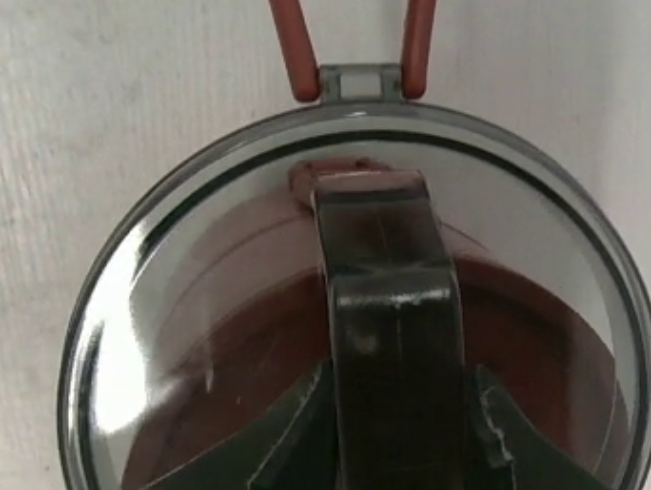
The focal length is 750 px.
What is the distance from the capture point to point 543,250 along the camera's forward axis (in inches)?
6.69

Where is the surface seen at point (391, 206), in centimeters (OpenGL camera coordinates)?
(1.4, 0.8, -15.5)

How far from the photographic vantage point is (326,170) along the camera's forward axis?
0.549 feet

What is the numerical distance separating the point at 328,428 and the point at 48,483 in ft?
0.846

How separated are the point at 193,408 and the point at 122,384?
16 mm

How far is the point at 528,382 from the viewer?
0.169 meters

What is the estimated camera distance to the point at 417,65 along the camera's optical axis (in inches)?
6.65

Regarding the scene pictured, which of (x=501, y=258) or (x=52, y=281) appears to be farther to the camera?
(x=52, y=281)

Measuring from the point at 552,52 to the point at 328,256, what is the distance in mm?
219

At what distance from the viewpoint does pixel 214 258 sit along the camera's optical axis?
0.561 feet

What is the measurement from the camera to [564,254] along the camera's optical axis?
17.0 cm

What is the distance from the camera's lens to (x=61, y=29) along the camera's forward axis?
29.3cm

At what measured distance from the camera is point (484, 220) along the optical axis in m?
0.168

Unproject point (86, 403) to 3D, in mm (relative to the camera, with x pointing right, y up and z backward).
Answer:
(-51, -35, -168)

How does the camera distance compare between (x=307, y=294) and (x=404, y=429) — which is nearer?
(x=404, y=429)

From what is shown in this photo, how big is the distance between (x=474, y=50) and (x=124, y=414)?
215 millimetres

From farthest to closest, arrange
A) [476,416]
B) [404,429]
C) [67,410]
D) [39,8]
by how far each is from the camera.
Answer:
[39,8]
[67,410]
[404,429]
[476,416]
